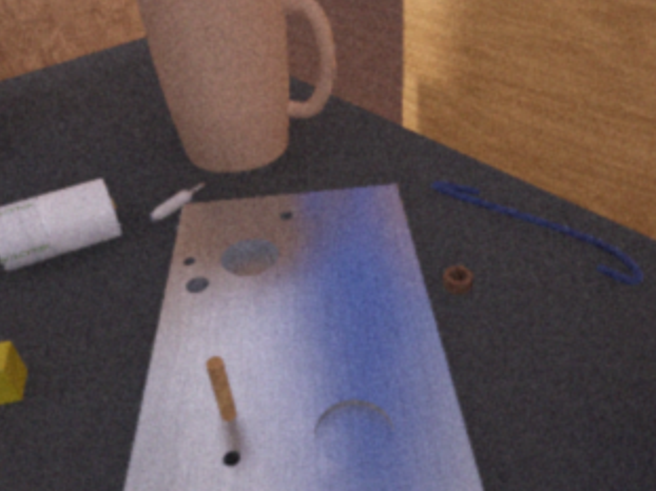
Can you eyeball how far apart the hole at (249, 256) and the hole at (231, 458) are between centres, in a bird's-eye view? around 117 millimeters
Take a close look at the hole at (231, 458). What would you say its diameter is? around 7 millimeters
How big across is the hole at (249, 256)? around 30 millimeters
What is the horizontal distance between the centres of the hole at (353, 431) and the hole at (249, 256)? around 118 millimeters
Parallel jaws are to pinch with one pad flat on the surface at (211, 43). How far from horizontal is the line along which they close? around 1°
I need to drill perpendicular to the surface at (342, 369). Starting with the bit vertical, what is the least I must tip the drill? around 0°
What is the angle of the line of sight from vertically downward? around 52°
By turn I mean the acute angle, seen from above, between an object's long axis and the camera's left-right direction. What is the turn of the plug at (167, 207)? around 54°
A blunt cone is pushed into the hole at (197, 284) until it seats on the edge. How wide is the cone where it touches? around 12 millimeters
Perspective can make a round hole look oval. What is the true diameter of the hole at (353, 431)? around 30 millimeters
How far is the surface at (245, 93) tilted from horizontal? around 86°
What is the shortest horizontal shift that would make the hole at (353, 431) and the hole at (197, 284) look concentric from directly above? around 114 millimeters
